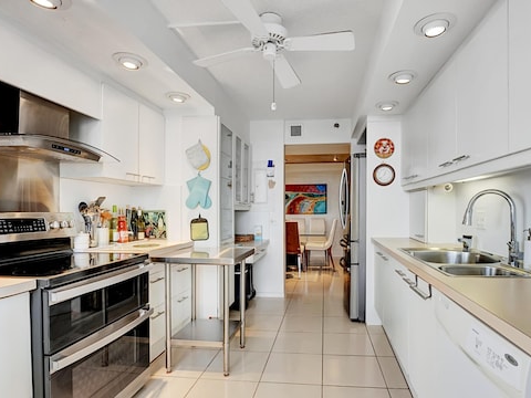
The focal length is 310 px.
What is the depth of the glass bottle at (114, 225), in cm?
273.6
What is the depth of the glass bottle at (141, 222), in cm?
303.9
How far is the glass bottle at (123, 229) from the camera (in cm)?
272.3
